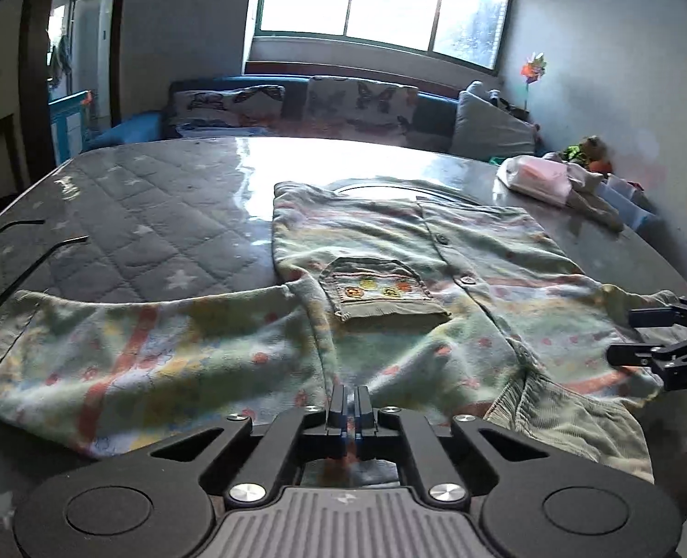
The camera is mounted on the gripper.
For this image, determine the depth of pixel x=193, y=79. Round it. I'd estimate 155 cm.
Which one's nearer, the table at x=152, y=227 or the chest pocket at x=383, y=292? The chest pocket is closer to the camera.
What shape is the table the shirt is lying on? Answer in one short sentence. The table is round.
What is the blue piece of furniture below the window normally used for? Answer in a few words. Sitting or lounging
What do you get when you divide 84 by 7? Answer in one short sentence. 84 divided by 7 is 12.
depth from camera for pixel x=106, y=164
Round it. I'd say 44 cm.
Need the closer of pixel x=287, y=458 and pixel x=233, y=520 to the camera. Should be pixel x=233, y=520.
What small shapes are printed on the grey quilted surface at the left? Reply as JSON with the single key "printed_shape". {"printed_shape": "stars"}
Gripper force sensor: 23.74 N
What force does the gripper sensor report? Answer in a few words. 23.74 N
